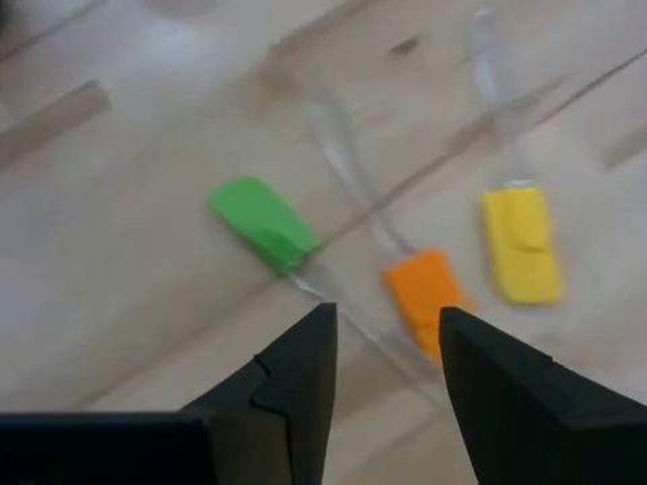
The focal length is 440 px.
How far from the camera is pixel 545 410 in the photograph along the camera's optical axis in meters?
0.058

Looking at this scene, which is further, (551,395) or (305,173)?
(305,173)

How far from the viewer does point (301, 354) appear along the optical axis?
0.076m

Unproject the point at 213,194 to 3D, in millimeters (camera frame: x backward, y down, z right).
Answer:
(-264, -28, -65)

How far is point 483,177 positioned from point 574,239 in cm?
6.5

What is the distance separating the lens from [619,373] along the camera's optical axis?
0.758ft

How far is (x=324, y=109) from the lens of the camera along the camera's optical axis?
274mm

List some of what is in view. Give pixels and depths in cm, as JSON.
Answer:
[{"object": "orange spatula", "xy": [426, 299], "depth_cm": 23.9}, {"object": "green spatula", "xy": [263, 224], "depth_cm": 25.8}, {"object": "yellow spatula", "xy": [522, 243], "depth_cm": 24.3}]

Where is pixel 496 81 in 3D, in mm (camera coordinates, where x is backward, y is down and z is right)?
(-274, -103, 111)

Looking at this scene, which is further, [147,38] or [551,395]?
[147,38]

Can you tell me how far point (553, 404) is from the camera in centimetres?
5.8

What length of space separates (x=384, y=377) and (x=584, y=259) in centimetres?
13.6

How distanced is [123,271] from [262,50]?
0.533 feet

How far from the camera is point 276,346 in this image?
8.0 centimetres

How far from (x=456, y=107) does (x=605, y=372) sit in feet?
0.585

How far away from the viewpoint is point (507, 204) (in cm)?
24.9

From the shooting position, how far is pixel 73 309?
9.88 inches
